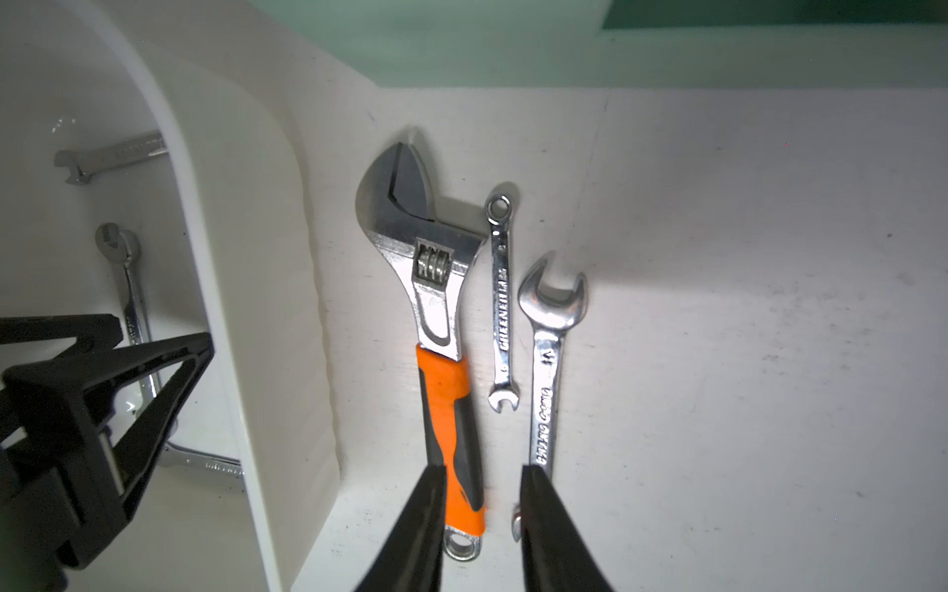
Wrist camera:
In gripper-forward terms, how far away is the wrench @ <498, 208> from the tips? Along the gripper's pointing direction, the wrench @ <498, 208> lies ahead of the fingertips by 78 mm.
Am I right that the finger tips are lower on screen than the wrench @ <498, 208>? Yes.
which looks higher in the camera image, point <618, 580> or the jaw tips In the camera image, the jaw tips appear higher than point <618, 580>.
